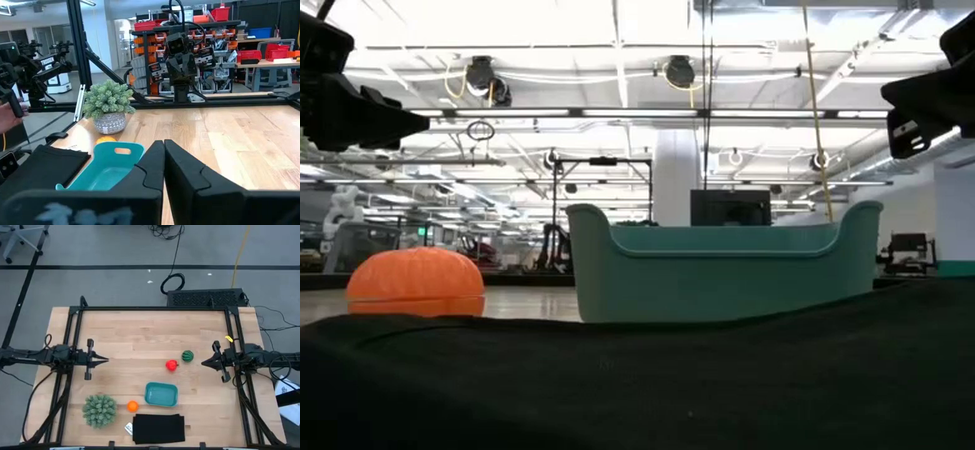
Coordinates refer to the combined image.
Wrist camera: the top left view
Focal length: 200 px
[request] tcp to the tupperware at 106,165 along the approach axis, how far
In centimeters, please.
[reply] 24.1 centimeters
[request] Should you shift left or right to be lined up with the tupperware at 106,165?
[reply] Left
